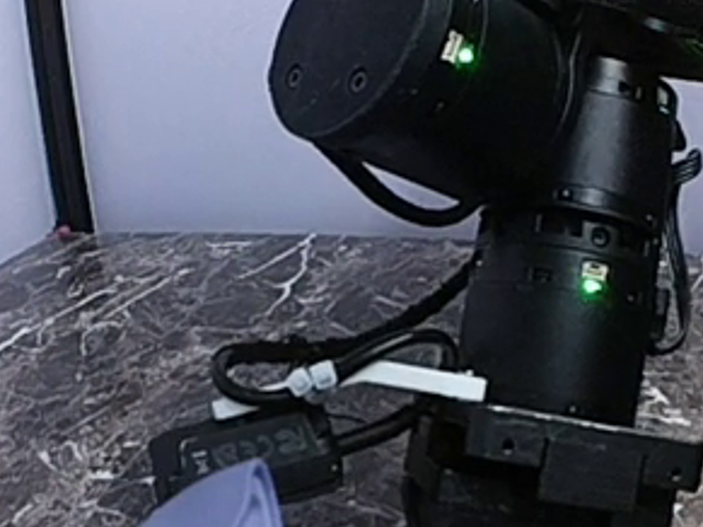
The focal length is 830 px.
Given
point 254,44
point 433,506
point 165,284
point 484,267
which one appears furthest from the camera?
point 254,44

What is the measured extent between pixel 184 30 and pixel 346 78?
0.68m

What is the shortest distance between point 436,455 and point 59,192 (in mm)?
770

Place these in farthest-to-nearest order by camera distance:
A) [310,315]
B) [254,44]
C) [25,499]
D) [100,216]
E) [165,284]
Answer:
[100,216] → [254,44] → [165,284] → [310,315] → [25,499]

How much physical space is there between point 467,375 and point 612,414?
4.1cm

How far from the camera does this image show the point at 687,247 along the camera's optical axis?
0.72 m

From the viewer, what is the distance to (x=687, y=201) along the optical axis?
71.5cm

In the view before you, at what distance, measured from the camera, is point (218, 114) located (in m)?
0.83

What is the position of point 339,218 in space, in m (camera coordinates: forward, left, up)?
(0.821, 0.012, 0.044)

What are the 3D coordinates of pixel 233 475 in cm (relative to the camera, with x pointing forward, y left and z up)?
(9.9, 1.5, -2.6)

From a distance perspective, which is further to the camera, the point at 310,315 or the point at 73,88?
the point at 73,88

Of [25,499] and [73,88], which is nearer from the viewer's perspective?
[25,499]

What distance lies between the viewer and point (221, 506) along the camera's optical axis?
0.294 feet

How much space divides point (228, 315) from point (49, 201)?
40.4 centimetres

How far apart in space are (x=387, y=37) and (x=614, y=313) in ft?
0.30

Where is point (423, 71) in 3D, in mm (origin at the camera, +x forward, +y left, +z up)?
(175, -15, 41)

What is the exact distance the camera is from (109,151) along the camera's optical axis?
88.9 centimetres

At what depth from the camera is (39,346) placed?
56.2 cm

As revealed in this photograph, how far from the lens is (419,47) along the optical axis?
6.78 inches

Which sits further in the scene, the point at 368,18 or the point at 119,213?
the point at 119,213

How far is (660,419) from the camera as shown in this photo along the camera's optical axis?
16.18 inches

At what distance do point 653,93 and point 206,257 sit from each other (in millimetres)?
545

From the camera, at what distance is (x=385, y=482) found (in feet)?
1.24
